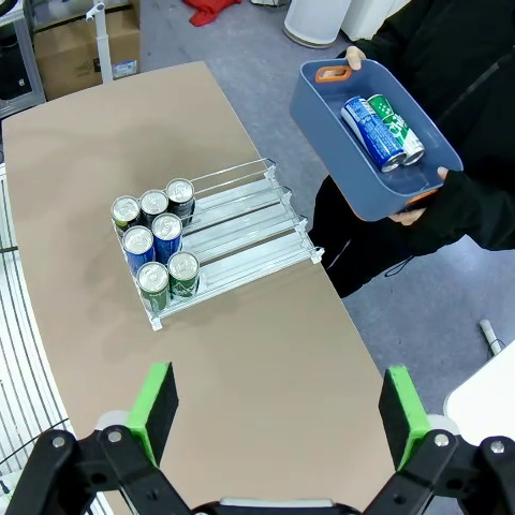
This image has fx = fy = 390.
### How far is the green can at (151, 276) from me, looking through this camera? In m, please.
0.598 metres

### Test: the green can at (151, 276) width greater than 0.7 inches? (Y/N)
Y

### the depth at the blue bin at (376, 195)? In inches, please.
21.2 inches

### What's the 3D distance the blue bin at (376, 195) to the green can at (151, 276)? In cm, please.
36.7 centimetres

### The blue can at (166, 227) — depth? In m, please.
0.634 metres

